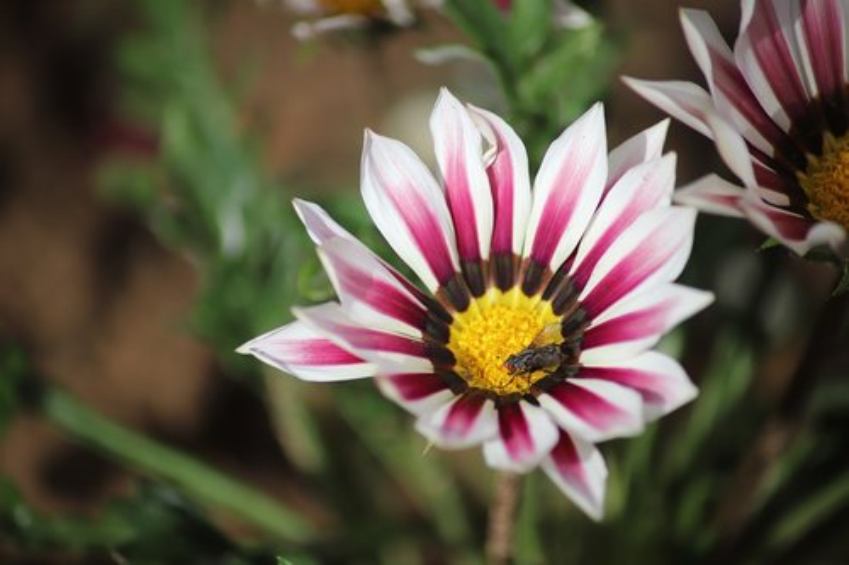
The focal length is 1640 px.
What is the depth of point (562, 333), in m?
0.238
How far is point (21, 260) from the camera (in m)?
0.404
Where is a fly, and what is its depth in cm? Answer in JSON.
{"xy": [539, 353], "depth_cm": 23.1}
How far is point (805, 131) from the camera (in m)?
0.242
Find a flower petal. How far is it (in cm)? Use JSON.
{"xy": [462, 177], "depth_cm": 23.2}
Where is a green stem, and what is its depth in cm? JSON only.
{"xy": [174, 465], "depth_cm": 30.8}
